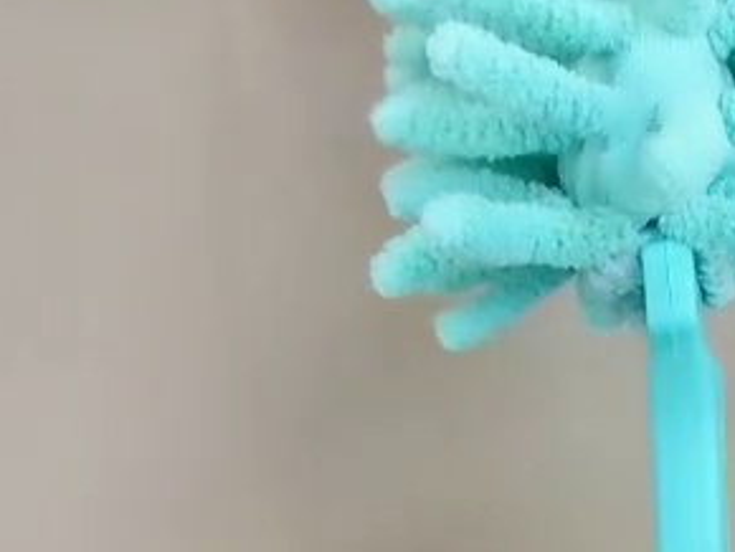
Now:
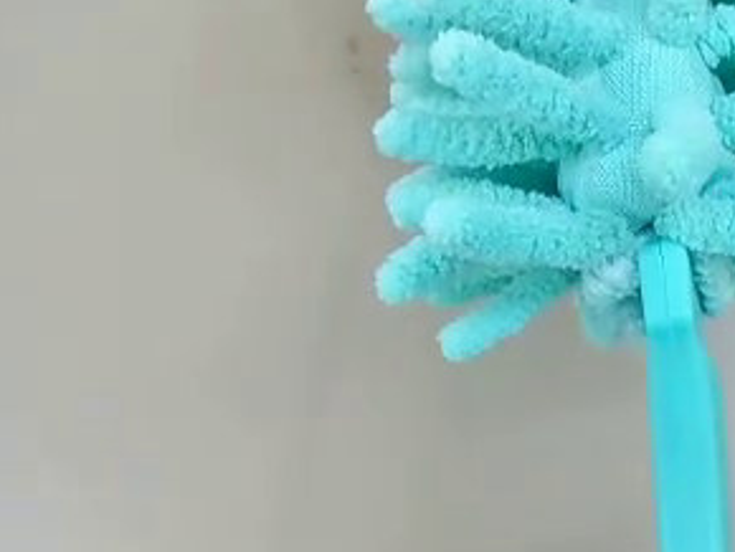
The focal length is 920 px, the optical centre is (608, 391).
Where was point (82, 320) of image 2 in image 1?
[0, 200]
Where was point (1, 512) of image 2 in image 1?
out of view
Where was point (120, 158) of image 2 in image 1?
out of view
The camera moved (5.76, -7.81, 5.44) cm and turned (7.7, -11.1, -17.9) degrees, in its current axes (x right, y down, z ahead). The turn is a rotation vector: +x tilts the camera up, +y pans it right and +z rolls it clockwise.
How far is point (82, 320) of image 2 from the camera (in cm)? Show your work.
Match in image 1: (0, 200)
Lens distortion: too large to triangulate
Depth by eye ≈ 36.4 cm
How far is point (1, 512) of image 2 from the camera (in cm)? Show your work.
Match in image 1: out of view, so can't triangulate
Depth by eye ≈ 36.0 cm
